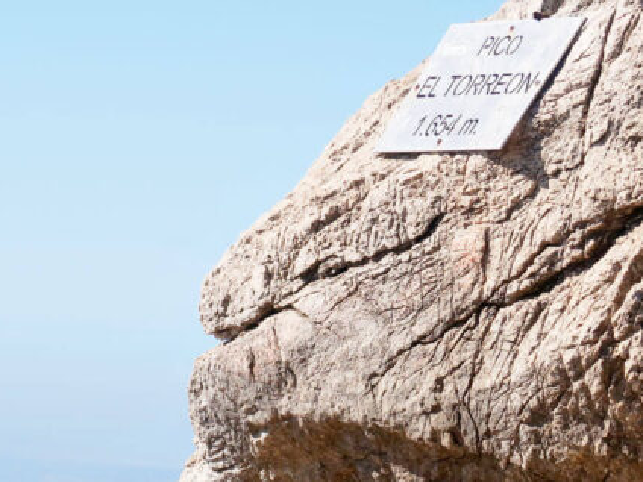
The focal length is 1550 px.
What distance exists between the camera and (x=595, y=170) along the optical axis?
723 cm

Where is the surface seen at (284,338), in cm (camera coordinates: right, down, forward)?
(-19, 50, 791)

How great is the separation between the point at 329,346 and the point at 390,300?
1.30 feet

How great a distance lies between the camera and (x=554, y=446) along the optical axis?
704 cm

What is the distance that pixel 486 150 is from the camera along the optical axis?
7.63 meters

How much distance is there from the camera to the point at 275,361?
7.93 m

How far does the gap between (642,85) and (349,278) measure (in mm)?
1700

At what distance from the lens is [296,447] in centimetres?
797

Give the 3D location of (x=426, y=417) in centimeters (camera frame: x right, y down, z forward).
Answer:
(50, 84, 738)

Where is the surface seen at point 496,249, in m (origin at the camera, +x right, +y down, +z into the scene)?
(0.83, 0.04, 7.36)

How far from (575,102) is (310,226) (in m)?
1.50

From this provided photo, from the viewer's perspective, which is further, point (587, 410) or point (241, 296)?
point (241, 296)

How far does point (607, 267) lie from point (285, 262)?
1.83 m

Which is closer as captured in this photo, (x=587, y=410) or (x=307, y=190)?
(x=587, y=410)

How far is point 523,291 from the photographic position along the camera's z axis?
723cm

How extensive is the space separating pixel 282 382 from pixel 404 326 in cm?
77

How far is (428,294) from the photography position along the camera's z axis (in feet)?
24.6

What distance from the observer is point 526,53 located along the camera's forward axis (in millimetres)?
7987

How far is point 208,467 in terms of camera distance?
8.48 m

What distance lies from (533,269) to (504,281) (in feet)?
0.49
